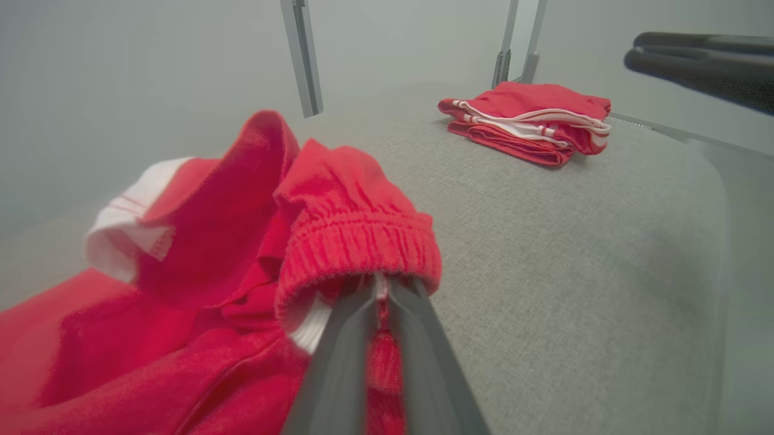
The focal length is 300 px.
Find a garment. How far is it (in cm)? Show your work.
Location: (536, 121)
Edges: (456, 99), (606, 140)
Apparent size = √((606 − 456)² + (140 − 99)²) = 156 px
Real size ≈ 15.4 cm
Depth = focal length × real size / apparent size = 300 × 15.4 / 156 = 29.6 cm
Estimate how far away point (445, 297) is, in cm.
18.0
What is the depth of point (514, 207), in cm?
24.8
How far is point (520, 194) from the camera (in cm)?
26.1
